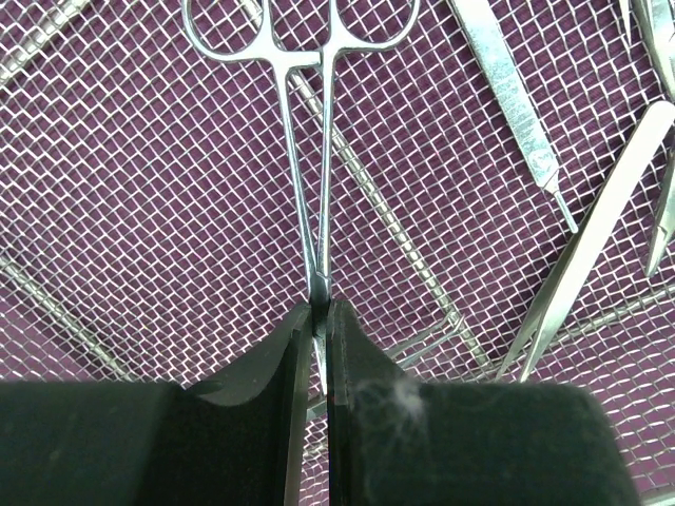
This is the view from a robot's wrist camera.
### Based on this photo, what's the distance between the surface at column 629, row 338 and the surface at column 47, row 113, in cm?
approx 24.9 centimetres

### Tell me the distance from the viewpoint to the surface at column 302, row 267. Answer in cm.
17.0 centimetres or so.

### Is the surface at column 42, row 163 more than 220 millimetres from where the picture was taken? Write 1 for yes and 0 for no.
0

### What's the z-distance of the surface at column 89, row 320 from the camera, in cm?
About 18.9 centimetres from the camera.

